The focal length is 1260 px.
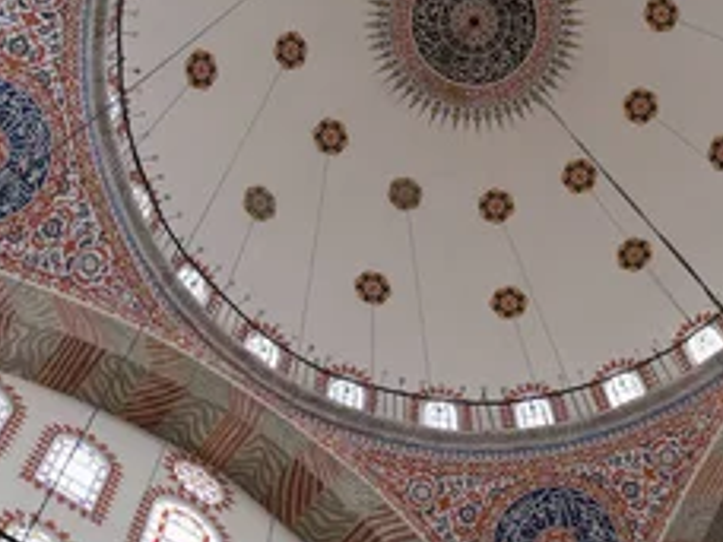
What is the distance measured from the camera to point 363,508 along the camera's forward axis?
34.8 feet

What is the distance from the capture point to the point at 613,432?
10.7 meters

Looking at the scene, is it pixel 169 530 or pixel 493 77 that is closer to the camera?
pixel 169 530

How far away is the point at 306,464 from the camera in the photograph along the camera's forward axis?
10576mm

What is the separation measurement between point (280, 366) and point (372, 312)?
1.22 meters

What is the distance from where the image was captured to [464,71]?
12061 millimetres

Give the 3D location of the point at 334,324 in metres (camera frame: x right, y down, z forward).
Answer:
(-0.22, 0.48, 11.61)

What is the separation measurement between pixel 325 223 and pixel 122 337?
2.60m

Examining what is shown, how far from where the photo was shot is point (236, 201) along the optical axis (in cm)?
1151

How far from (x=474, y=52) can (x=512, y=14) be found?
515 mm

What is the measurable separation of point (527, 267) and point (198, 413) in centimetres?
347

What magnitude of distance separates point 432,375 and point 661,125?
3.18 m

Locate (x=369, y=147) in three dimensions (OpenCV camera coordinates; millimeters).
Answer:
(86, -1178, 12088)

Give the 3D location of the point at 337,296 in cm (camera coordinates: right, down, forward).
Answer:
(-20, 23, 1180)

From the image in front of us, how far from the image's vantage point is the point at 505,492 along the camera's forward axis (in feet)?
35.5

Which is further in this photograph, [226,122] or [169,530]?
[226,122]

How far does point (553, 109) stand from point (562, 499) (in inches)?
146

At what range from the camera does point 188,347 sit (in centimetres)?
1035

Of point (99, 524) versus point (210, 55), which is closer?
point (99, 524)

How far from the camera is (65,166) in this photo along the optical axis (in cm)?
1000

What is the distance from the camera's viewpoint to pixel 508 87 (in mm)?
12038
